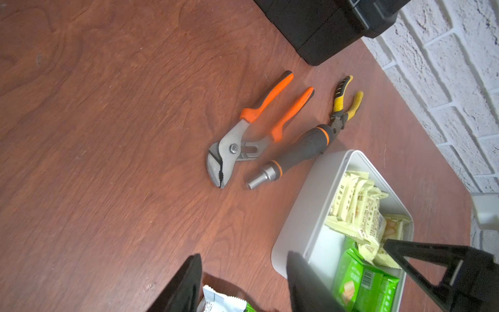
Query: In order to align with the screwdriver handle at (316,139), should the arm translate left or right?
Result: Right, no doubt.
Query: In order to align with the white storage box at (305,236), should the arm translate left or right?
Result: Right, no doubt.
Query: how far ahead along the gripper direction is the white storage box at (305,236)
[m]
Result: Approx. 0.079 m.
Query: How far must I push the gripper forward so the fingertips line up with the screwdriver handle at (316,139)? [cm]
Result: Roughly 16.5 cm.
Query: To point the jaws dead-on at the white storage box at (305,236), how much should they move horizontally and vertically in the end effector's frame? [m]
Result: The gripper should go 0.068 m right and 0.078 m down.
